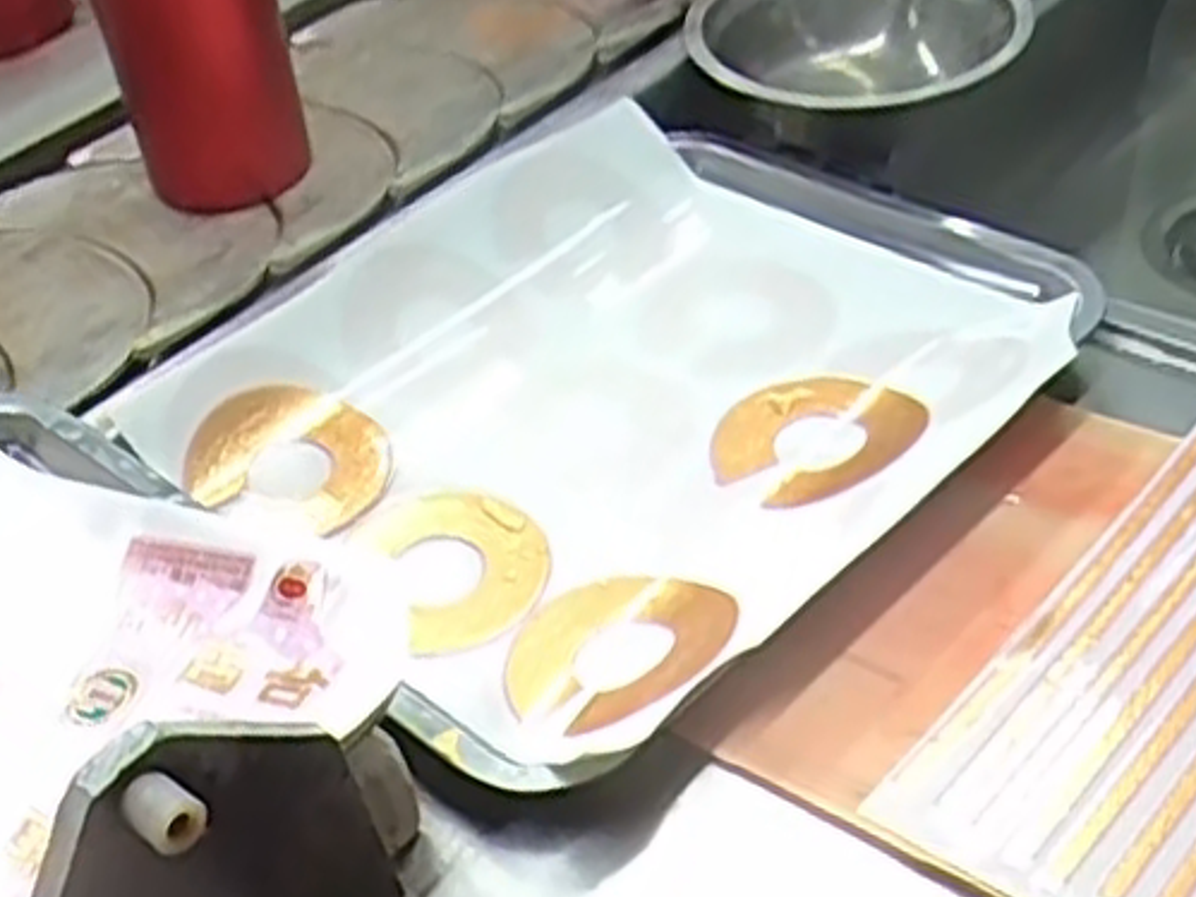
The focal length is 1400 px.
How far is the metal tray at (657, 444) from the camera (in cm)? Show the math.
Endpoints: (475, 781), (1058, 268)
Real size ≈ 32.8 cm
Apparent size = √((1058 − 475)² + (781 − 268)²) = 777 px
Depth = focal length × real size / apparent size = 1400 × 32.8 / 777 = 59.1 cm
